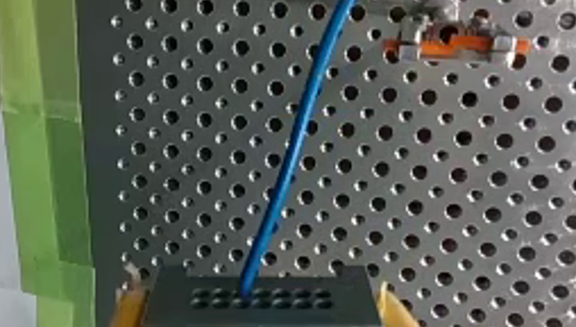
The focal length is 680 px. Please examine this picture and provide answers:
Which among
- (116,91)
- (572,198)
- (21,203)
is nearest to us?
(572,198)

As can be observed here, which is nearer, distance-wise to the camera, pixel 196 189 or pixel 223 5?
pixel 223 5

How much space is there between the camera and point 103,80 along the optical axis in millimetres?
389

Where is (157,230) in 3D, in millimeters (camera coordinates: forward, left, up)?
(410, 79, -41)

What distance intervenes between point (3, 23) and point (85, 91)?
0.06 m

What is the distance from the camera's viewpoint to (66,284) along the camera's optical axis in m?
0.43

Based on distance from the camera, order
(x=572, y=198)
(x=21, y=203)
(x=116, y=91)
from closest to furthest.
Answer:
1. (x=572, y=198)
2. (x=116, y=91)
3. (x=21, y=203)

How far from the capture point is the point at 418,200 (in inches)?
14.81

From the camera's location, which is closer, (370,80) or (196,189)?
(370,80)

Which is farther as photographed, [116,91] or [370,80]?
[116,91]

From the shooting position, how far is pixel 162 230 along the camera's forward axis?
0.41 m

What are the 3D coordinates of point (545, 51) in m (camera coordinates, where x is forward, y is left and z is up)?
(0.347, -0.125, 0.054)

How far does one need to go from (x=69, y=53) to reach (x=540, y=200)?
0.27 m

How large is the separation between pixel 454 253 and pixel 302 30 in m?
0.15

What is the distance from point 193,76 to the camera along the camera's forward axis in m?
0.38

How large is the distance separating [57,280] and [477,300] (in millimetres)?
258

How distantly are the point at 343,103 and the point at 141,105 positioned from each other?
11.4 cm

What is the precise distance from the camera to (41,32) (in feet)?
1.27

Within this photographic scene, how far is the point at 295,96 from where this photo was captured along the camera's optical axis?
1.222 ft

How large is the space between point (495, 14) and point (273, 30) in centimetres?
11.0

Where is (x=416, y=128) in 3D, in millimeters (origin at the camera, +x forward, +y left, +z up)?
(367, -67, 18)

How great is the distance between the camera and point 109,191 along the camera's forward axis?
406 millimetres

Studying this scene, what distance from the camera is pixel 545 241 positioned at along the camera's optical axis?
37.1 centimetres
